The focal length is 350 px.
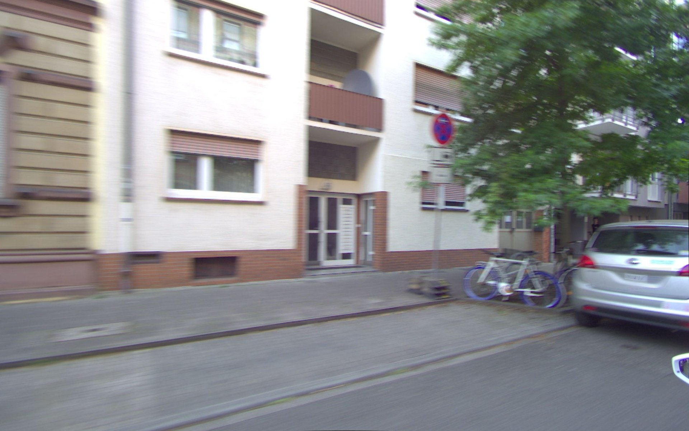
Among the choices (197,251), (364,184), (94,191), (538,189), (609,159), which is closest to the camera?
(538,189)

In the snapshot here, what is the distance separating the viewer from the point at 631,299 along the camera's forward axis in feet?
15.1

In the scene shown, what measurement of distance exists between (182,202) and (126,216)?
3.29ft

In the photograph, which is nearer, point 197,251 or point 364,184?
point 197,251

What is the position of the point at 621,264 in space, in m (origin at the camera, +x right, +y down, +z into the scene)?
(3.69, 0.60, 4.75)

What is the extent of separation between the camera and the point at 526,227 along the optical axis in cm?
1359

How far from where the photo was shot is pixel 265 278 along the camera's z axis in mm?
8048

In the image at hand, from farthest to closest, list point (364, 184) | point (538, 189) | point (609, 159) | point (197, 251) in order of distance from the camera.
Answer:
point (364, 184)
point (609, 159)
point (197, 251)
point (538, 189)

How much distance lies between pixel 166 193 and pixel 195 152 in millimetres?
1013

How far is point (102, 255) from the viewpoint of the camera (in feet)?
21.2

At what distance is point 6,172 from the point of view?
5797 millimetres

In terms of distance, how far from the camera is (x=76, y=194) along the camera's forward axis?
6.23 metres

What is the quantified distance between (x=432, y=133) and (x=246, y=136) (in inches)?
159

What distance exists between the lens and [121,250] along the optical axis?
21.6 ft

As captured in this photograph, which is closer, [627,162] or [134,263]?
[134,263]

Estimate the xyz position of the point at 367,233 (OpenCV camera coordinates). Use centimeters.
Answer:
(61, 44, 1058)

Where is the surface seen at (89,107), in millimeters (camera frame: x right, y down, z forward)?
(-4621, -1906, 6349)

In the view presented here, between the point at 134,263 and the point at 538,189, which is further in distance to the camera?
the point at 134,263

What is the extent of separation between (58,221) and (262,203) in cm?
363

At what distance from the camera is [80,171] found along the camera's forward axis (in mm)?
6274

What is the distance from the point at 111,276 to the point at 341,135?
6.25m

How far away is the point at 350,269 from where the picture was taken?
1083 cm

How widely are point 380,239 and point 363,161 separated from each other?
7.46 feet
